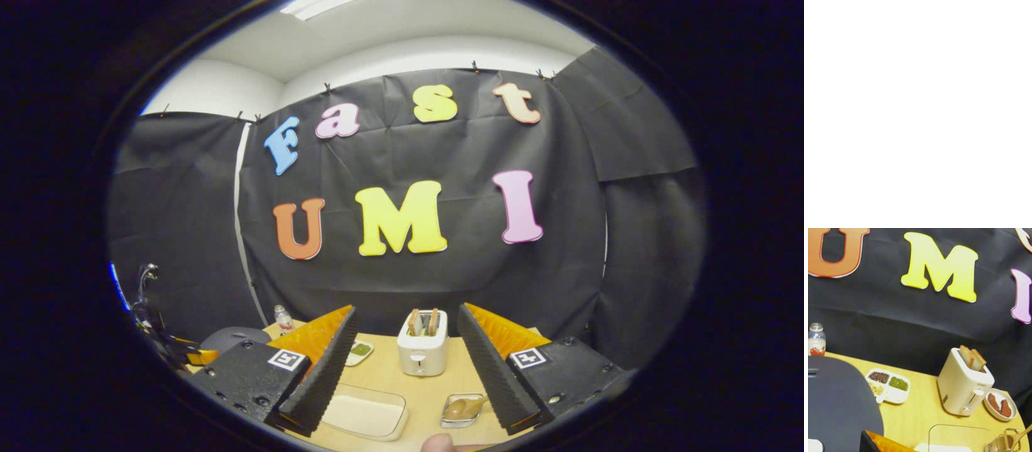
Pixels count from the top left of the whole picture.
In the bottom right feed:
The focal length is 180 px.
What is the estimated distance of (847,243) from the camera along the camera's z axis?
60.2 cm

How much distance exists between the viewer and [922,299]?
74.3cm

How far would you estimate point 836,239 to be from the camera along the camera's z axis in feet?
1.914

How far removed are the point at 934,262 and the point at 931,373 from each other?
1.816 ft

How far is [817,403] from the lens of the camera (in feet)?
0.566

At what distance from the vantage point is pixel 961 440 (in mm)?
405

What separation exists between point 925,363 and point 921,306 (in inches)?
11.13

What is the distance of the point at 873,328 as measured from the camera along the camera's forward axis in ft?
2.364

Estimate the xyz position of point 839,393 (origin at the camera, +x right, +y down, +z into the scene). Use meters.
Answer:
(-0.100, 0.079, 0.204)

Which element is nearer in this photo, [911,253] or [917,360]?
[911,253]

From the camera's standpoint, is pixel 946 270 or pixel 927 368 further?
pixel 927 368

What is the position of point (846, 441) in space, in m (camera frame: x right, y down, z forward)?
(-0.062, 0.115, 0.141)

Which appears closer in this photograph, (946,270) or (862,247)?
(862,247)

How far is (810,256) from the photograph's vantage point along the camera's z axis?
57.2cm

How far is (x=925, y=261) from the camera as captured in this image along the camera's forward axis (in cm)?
70.5

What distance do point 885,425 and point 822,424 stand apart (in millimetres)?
283

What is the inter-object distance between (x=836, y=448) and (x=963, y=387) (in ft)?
1.387
